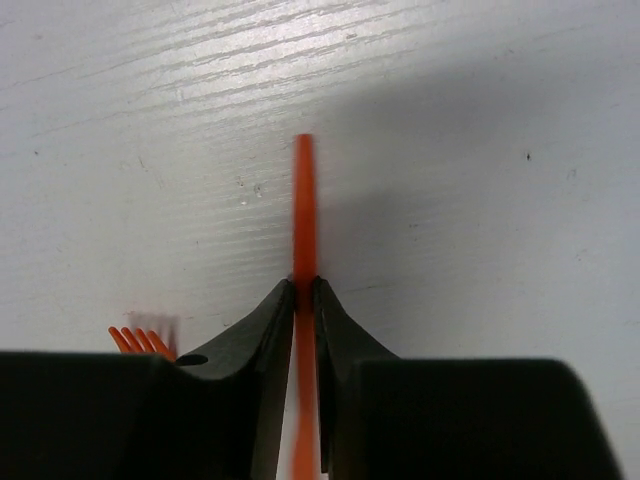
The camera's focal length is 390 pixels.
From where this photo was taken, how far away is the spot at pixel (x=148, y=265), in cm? 14.9 centimetres
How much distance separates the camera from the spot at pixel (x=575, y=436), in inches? 1.2 inches
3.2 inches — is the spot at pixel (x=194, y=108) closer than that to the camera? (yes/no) no
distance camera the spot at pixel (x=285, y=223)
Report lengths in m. 0.140 metres
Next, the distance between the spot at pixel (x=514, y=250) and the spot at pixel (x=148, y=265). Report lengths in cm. 13.5 centimetres
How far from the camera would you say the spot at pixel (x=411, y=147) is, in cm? 12.8 centimetres
